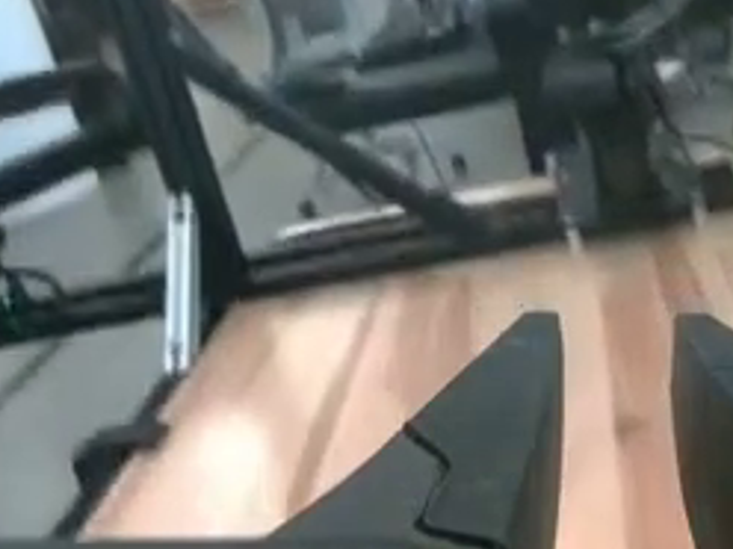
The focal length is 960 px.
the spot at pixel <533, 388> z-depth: 8.4 cm
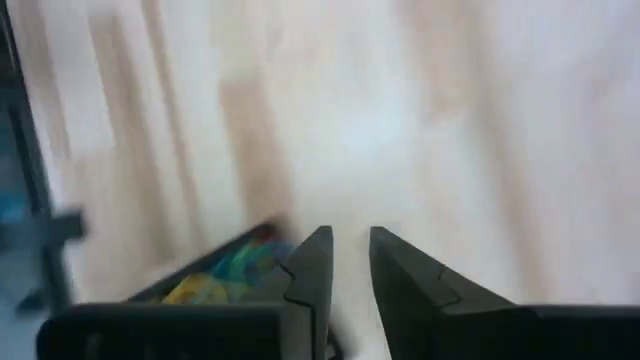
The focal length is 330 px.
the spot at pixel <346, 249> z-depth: 27.2 cm
